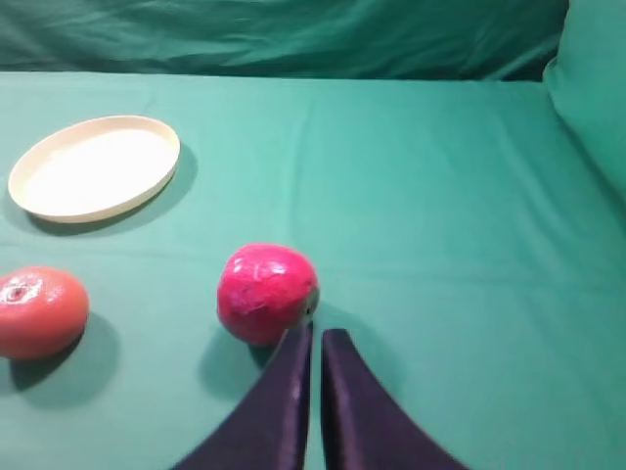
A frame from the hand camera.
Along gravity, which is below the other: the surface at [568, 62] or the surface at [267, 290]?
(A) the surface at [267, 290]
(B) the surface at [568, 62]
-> B
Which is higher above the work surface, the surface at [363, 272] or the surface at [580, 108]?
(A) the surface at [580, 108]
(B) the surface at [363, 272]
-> A
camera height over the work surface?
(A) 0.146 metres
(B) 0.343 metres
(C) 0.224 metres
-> B
